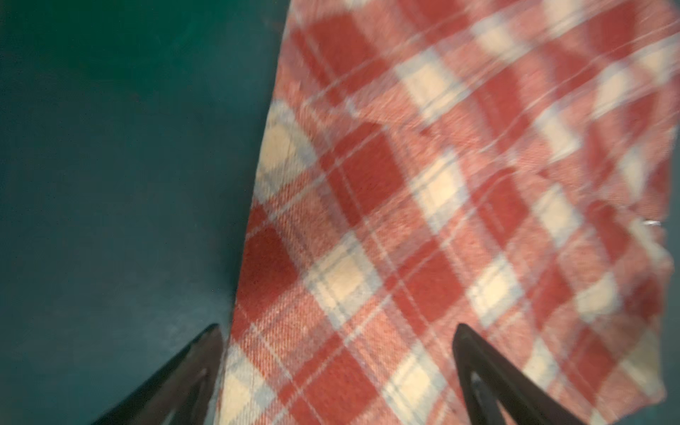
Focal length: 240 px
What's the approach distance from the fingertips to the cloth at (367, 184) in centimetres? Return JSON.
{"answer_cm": 9.8}
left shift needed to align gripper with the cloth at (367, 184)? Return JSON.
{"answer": false}
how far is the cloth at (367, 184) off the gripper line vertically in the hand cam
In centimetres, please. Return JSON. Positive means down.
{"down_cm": -2.4}
